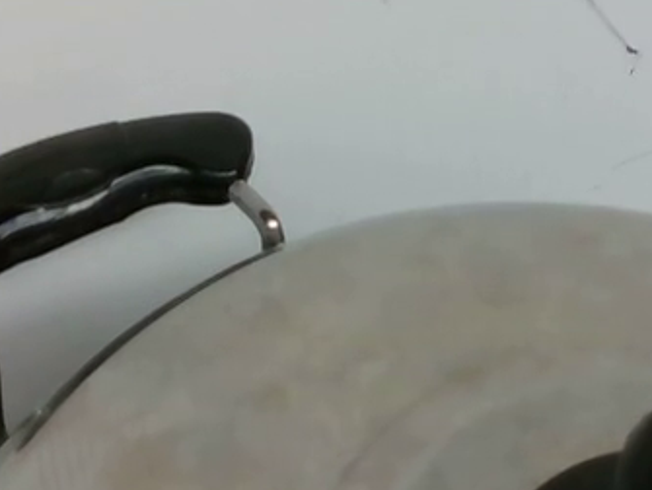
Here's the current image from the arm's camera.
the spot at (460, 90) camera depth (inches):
11.8
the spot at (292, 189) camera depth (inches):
11.3
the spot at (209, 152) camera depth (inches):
9.1
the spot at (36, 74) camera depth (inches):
9.5
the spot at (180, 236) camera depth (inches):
10.9
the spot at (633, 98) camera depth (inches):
13.2
